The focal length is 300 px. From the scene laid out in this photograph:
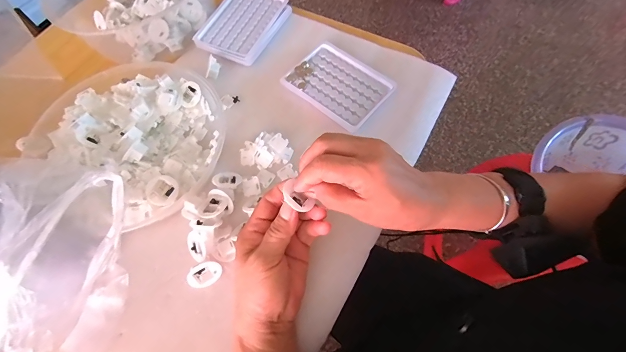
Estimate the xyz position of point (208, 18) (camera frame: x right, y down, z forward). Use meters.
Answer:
(-0.158, -0.239, 0.460)

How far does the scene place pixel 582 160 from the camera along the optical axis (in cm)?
64.1

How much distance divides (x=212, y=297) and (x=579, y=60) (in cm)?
174.8

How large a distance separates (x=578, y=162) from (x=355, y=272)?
62.5 centimetres

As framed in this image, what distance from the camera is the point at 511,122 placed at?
1249mm

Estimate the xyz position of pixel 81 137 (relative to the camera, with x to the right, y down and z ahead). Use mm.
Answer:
(-268, -44, 350)

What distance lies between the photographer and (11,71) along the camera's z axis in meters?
0.457

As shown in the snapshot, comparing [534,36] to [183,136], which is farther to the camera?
[534,36]

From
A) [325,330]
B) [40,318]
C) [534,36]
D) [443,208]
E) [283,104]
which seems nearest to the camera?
[40,318]

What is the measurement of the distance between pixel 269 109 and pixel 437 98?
0.753 ft

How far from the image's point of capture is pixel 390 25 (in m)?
1.498

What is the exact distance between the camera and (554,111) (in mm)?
1257

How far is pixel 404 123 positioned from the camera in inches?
15.50

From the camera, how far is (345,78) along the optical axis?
414 mm

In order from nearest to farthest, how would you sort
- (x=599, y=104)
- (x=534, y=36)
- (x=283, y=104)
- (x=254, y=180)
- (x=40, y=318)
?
(x=40, y=318) → (x=254, y=180) → (x=283, y=104) → (x=599, y=104) → (x=534, y=36)

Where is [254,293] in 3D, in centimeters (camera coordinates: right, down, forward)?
(-4.9, 9.9, 25.5)

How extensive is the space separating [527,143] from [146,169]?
1.364 m

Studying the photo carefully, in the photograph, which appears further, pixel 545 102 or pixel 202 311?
pixel 545 102

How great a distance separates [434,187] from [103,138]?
373mm

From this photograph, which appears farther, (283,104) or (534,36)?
(534,36)

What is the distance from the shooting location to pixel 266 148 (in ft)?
1.203

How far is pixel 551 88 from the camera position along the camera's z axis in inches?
51.22

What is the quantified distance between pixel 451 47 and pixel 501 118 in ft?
1.390
